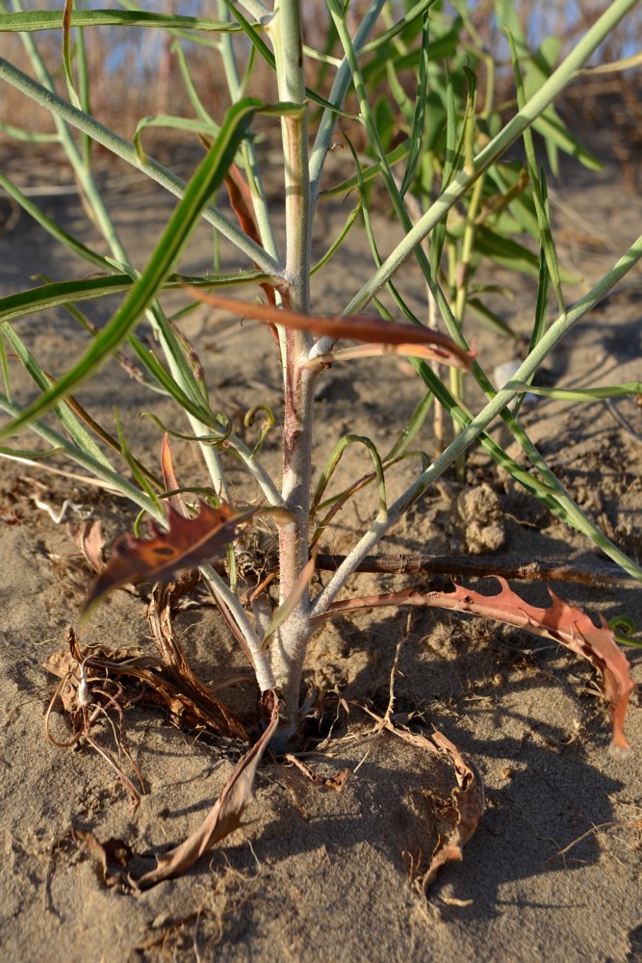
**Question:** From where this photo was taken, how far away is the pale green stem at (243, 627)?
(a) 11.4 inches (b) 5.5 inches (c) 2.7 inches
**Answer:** a

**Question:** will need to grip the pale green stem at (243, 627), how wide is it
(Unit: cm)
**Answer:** 0.3 centimetres

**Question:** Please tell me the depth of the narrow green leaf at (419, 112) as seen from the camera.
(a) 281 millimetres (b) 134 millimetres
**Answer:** a

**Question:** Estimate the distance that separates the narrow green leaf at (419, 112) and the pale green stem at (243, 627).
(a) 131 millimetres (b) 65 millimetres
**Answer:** a

